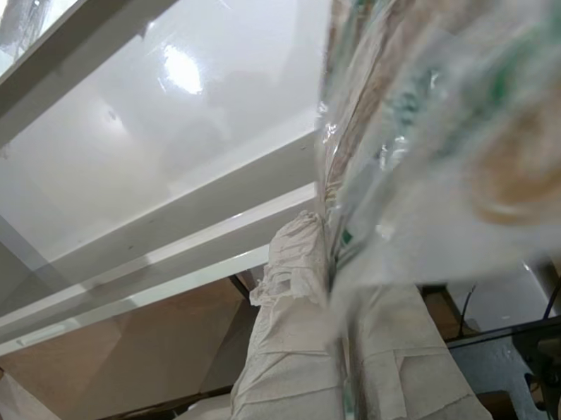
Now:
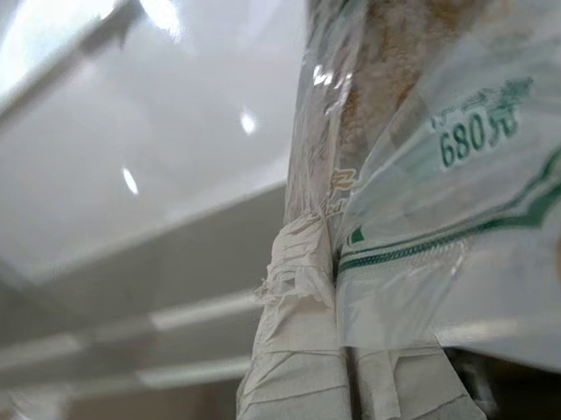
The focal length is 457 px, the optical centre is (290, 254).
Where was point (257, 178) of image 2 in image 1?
[242, 153]
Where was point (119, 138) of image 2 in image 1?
[134, 119]
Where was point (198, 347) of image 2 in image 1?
[182, 266]
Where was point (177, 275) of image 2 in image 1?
[171, 228]
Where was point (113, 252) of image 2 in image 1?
[122, 230]
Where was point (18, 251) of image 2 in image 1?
[41, 233]
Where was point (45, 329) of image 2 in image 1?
[57, 287]
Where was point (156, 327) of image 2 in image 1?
[150, 264]
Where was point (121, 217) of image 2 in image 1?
[131, 194]
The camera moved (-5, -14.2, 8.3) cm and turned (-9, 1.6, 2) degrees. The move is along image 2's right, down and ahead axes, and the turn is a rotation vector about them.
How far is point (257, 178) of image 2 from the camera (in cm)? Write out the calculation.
Match in image 1: (242, 153)
Lens distortion: small
Without the rotation = (242, 153) rotated by (9, -1.6, -2) degrees = (221, 76)
Shift in y = 76 - 178 = -102 px
Pixels from centre = 76 - 254 = -178 px
Depth = (focal length · move down - pixels from centre · move ahead) / shift = (457 · (-14.2) - (-178) · 8.3) / (-102) = (-6489.4 - (-1477.4)) / (-102) = -5012 / (-102) = 49.1 cm
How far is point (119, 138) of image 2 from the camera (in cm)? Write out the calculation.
Match in image 1: (134, 119)
Lens distortion: small
Without the rotation = (134, 119) rotated by (9, -1.6, -2) degrees = (103, 41)
Shift in y = 41 - 138 = -97 px
Pixels from centre = 41 - 254 = -213 px
Depth = (focal length · move down - pixels from centre · move ahead) / shift = (457 · (-14.2) - (-213) · 8.3) / (-97) = (-6489.4 - (-1767.9)) / (-97) = -4721.5 / (-97) = 48.7 cm
